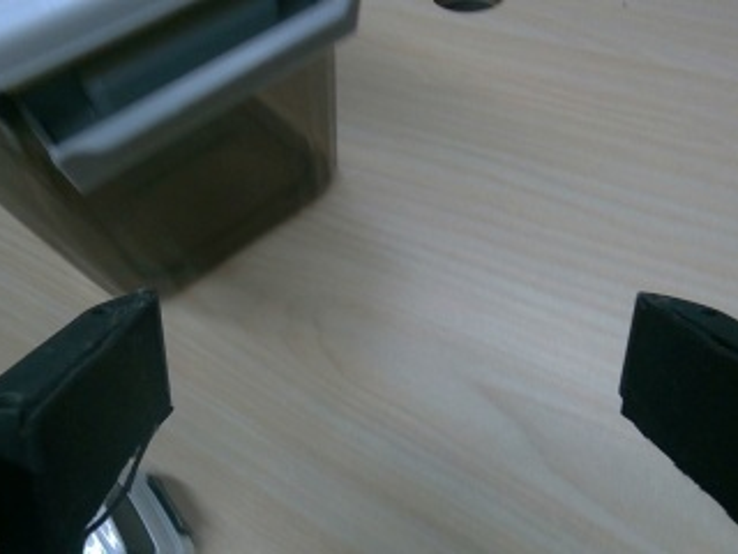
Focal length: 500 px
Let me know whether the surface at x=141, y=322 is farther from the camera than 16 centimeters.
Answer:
Nope
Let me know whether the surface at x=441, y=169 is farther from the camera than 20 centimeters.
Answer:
Yep
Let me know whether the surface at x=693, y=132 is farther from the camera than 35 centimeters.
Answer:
Nope
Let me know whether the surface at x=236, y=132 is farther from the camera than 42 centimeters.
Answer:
Nope
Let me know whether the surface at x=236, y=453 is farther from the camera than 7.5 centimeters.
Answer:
Yep
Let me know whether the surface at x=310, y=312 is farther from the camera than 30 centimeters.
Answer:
Nope
